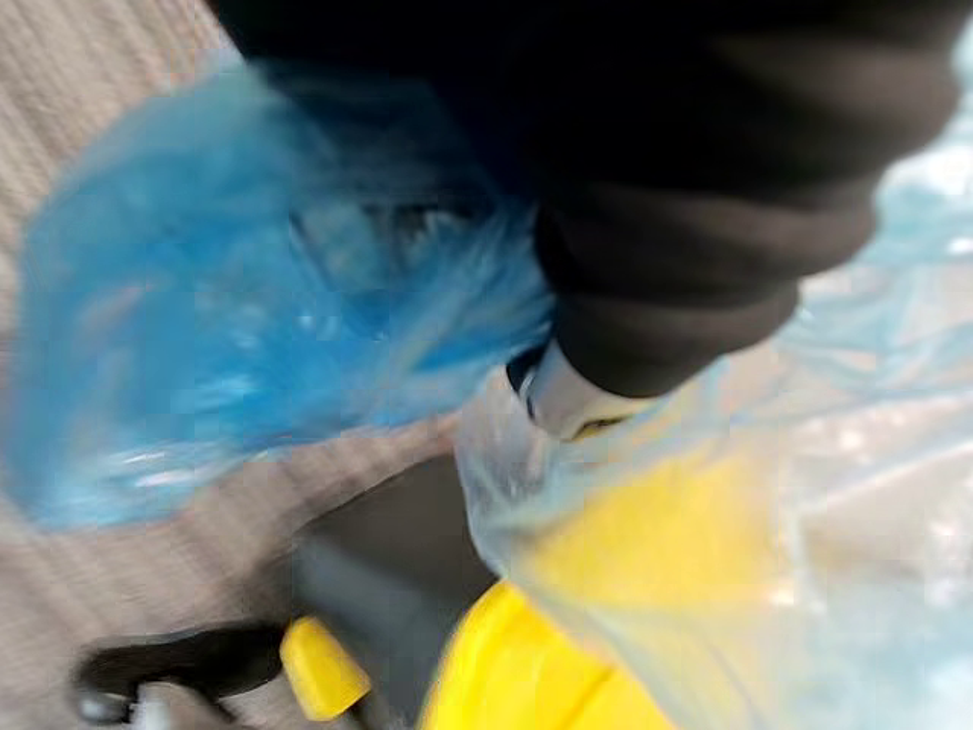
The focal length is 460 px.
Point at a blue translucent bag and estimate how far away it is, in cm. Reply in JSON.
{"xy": [285, 259], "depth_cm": 8.3}
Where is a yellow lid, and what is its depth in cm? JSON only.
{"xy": [329, 683], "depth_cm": 45.5}
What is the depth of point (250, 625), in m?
0.497
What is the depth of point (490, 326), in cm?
9.7
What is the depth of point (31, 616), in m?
0.402
